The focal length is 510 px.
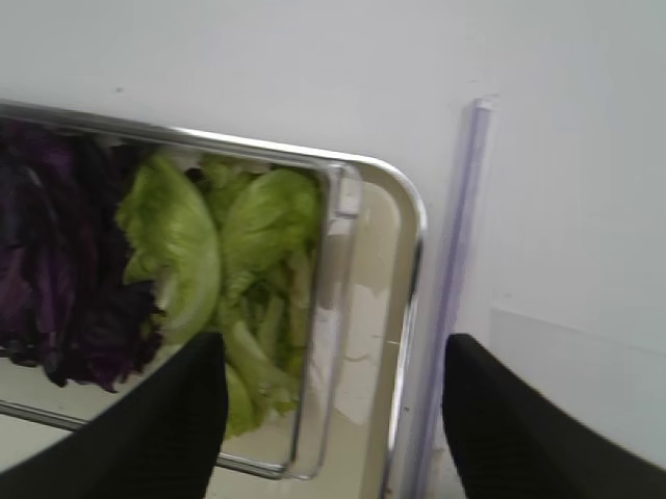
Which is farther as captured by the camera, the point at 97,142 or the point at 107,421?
the point at 97,142

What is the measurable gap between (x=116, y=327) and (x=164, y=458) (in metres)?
0.20

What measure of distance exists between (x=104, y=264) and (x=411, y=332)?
0.15 metres

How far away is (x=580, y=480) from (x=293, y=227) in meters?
0.17

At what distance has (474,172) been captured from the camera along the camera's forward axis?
0.806ft

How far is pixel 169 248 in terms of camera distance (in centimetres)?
22.9

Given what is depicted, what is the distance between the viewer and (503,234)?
9.71 inches

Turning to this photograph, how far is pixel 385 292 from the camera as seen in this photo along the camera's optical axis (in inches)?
10.01

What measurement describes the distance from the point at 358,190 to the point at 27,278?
16.2cm

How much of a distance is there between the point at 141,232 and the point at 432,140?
141 mm

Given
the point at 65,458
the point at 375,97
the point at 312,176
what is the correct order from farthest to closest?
1. the point at 375,97
2. the point at 312,176
3. the point at 65,458

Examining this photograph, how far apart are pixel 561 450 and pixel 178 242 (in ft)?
0.62

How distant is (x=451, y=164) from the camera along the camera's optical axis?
0.809 feet

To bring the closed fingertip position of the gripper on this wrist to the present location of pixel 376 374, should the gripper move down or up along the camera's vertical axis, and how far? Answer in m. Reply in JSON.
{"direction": "down", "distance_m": 0.039}

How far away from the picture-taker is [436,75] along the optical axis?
24.4 cm

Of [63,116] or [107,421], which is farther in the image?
[63,116]

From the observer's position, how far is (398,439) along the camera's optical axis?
26.0 cm

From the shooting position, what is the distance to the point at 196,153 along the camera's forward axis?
0.812 feet

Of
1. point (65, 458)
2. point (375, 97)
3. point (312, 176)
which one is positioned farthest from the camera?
point (375, 97)

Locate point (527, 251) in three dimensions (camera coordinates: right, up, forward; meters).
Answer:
(0.092, -0.008, 0.246)

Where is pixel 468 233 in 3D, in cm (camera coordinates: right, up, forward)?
(6.5, 0.0, 24.8)

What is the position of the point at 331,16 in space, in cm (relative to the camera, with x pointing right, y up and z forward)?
(-0.2, 10.5, 24.7)

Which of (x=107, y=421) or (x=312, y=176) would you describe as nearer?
(x=107, y=421)

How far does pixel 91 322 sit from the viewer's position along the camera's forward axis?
0.24 m

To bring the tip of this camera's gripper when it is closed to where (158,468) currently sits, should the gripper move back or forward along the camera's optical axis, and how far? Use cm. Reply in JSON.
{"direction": "back", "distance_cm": 5.2}

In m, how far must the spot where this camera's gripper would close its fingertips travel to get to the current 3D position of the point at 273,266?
0.11

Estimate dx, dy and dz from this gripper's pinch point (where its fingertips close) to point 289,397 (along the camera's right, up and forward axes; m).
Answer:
(-0.022, -0.045, 0.121)
